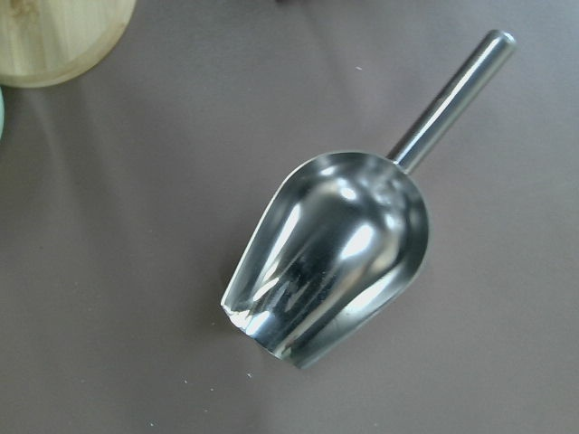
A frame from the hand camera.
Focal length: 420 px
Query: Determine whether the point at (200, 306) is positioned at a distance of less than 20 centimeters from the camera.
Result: no
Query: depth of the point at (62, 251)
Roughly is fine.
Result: 29 centimeters
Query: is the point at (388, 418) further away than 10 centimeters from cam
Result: yes
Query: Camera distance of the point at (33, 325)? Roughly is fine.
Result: 29 centimeters
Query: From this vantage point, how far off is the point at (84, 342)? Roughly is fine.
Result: 29 centimeters
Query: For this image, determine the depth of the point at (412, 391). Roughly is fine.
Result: 28 centimeters
